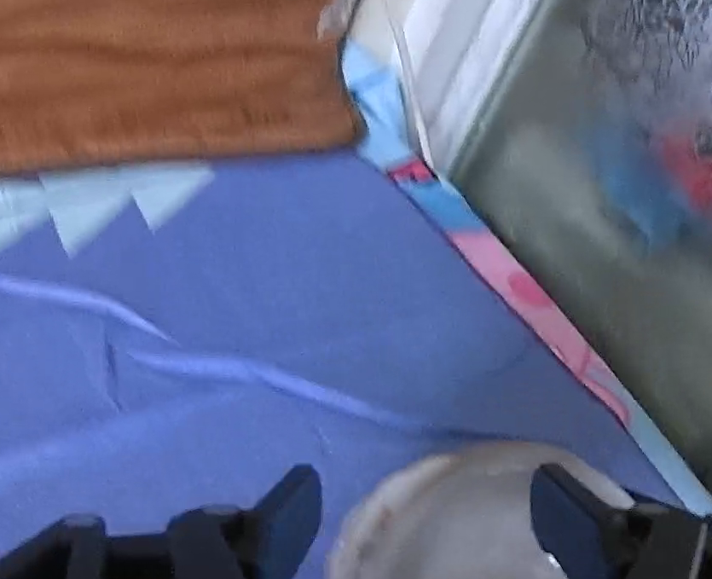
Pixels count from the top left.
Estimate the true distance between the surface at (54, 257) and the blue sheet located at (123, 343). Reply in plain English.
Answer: In the real scene, the surface at (54, 257) and the blue sheet located at (123, 343) are separated by 2.7in, point to point.
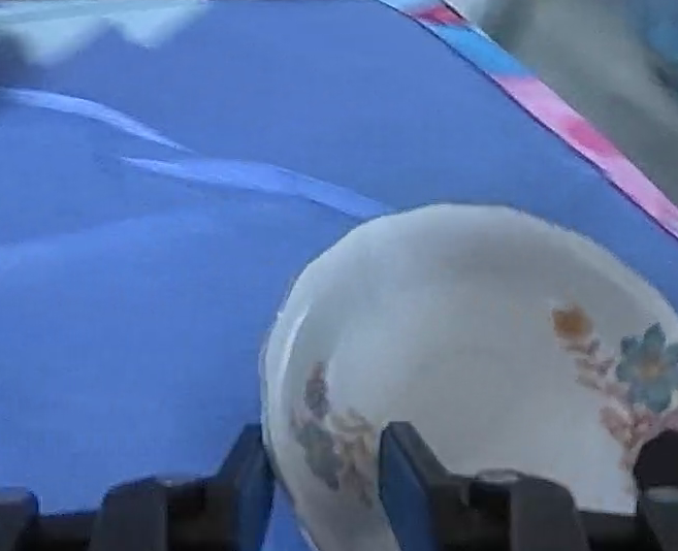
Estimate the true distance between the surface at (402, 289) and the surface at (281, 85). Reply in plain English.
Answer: In the real scene, the surface at (402, 289) and the surface at (281, 85) are separated by 7.3in, point to point.
